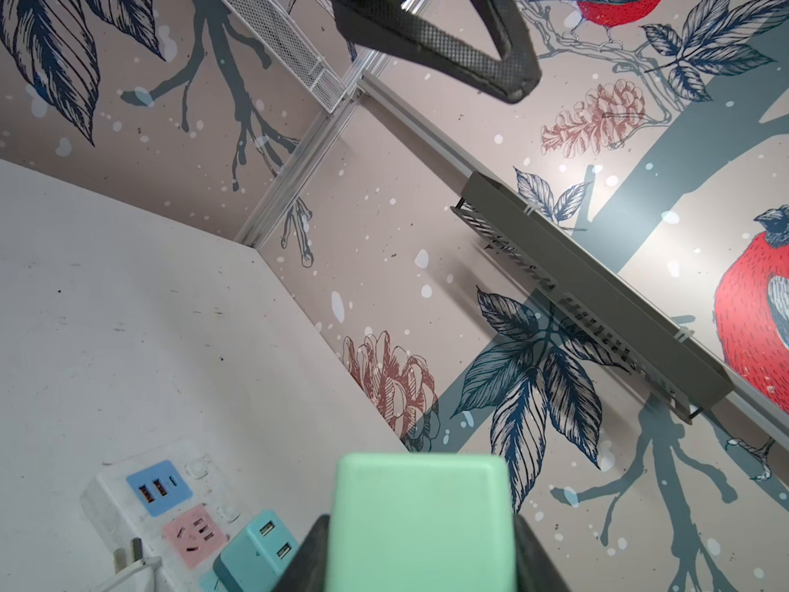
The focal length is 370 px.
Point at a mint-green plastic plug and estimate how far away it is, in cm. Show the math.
Location: (420, 579)
Edges: (328, 554), (514, 554)
Size in pixels = 514 - 328 = 186 px
Physical size ~ 3.9 cm
Distance from the camera = focal length * physical size / size in pixels = 370 * 3.9 / 186 = 7.8 cm
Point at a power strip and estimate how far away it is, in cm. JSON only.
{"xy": [162, 497], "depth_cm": 26.5}
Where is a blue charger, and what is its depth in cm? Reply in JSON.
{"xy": [253, 561], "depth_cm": 24.2}
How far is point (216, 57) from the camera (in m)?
0.603
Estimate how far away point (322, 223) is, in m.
0.812
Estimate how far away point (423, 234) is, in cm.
72.5
